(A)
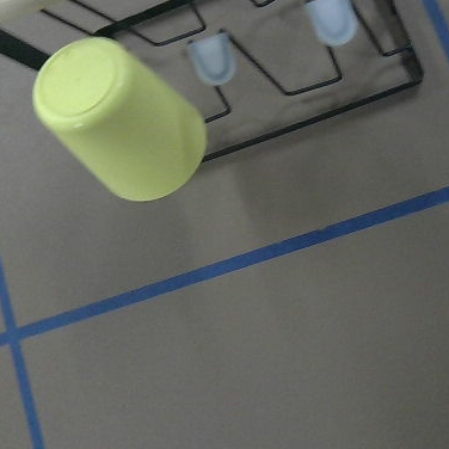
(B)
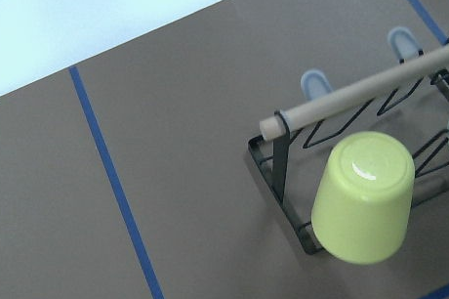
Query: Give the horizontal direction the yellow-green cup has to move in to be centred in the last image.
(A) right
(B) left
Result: B
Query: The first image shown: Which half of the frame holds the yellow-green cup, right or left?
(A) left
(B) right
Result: A
